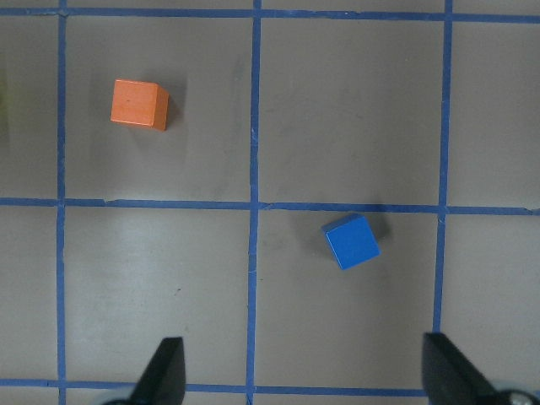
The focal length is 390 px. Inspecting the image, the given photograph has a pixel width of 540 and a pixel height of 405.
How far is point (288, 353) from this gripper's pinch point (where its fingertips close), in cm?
37.5

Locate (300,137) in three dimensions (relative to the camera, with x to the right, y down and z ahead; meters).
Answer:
(0.036, -0.082, 0.493)

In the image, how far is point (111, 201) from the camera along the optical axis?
499 mm

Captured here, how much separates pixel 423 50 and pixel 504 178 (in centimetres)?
19.1

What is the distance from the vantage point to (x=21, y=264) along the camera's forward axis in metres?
0.504

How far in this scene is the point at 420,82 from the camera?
489 mm

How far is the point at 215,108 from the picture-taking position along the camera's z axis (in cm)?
49.2

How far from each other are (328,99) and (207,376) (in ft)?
1.272

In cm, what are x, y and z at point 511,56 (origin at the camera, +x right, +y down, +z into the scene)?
(29.9, -18.1, 48.6)

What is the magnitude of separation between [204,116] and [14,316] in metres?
0.358

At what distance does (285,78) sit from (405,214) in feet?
0.751

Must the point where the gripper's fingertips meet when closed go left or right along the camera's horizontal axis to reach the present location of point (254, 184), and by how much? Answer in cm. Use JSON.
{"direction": "left", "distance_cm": 3.4}

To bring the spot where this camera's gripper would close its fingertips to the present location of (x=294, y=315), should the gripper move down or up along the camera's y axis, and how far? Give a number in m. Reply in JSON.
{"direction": "down", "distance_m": 0.087}

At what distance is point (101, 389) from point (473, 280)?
1.650ft

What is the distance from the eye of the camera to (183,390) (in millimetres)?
145

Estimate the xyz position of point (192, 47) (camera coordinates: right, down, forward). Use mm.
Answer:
(-98, -193, 488)

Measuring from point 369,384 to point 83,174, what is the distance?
457 mm

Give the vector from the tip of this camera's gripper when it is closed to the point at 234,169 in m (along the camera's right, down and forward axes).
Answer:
(-0.059, -0.100, 0.336)

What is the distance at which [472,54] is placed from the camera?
486 mm

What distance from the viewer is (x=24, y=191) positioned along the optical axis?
0.499 meters

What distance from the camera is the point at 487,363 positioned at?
0.508 m

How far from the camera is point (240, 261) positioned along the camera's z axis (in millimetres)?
502
